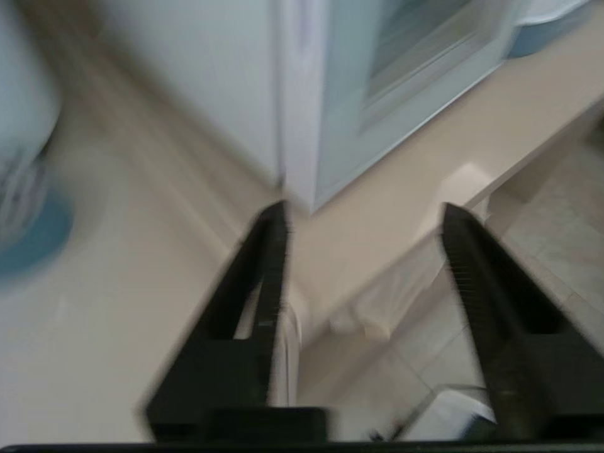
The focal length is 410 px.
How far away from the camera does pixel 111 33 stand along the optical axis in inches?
20.97

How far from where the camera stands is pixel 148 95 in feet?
1.736

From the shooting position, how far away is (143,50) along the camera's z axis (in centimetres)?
49.6

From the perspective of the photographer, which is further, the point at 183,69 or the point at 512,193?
the point at 512,193

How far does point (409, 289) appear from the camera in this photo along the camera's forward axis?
0.887m

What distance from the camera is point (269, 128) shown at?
1.362 ft

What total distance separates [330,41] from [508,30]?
0.375 m

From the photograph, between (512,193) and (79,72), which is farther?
(512,193)

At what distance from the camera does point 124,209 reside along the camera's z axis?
0.436 m

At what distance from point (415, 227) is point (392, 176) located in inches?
2.88

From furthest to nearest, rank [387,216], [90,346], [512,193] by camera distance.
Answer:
[512,193] → [387,216] → [90,346]

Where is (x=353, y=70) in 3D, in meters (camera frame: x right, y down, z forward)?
(0.039, -0.119, 0.313)

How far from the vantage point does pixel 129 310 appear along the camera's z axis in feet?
1.228

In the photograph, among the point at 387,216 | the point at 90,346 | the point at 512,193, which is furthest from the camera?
the point at 512,193

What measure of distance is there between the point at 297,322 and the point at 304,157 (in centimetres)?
14.6

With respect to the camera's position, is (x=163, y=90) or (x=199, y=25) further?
(x=163, y=90)

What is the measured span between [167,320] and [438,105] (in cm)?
40.2

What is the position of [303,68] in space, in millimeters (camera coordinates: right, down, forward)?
(1, -114, 298)

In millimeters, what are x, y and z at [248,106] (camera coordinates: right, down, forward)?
(-53, -120, 416)

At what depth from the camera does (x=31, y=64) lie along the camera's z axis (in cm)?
43.8

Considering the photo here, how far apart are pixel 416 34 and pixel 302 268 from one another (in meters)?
0.344

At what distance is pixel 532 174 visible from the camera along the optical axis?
102.6 centimetres

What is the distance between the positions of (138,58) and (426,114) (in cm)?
36.2
